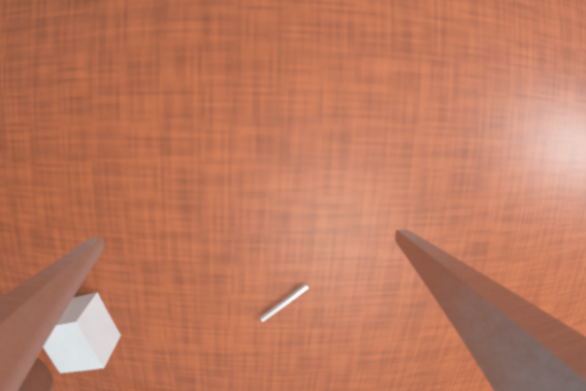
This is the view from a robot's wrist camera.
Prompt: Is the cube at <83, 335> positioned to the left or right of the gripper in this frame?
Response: It's left for the cube at <83, 335>.

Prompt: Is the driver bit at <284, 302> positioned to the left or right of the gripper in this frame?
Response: It's right for the driver bit at <284, 302>.

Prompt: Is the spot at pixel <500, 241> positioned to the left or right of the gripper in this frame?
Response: It's right for the spot at pixel <500, 241>.

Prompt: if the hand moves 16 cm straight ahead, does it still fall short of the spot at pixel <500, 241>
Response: no

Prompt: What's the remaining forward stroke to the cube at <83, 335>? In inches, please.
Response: Roughly 3.1 in ahead of the tips.

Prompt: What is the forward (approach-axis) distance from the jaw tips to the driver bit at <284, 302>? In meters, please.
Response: Still 0.115 m.

